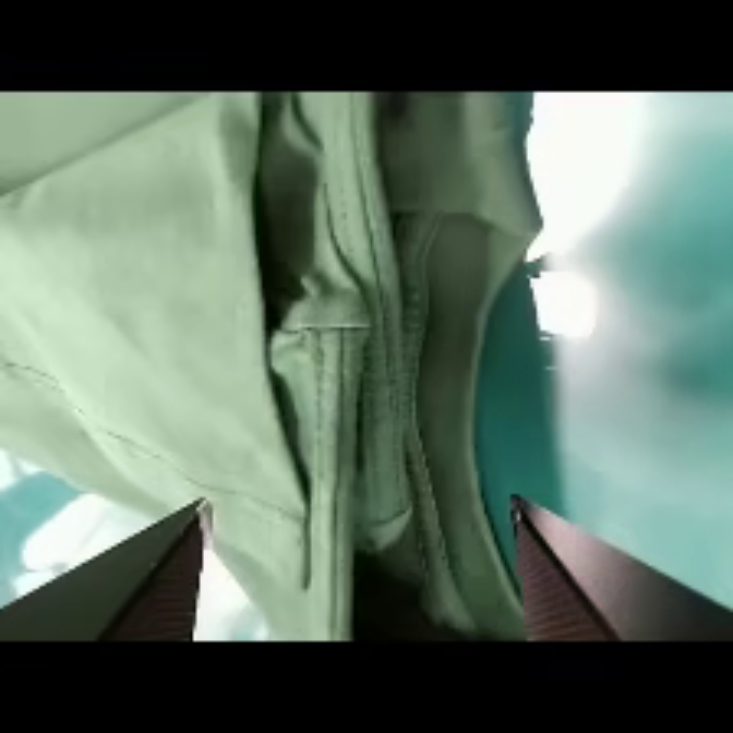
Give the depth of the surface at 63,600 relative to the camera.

~11.6 centimetres

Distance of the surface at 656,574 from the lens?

~12.6 centimetres

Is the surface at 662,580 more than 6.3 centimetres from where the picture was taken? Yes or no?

yes

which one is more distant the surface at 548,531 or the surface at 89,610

the surface at 548,531

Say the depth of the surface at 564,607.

~14.0 centimetres

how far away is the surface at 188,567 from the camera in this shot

~15.3 centimetres

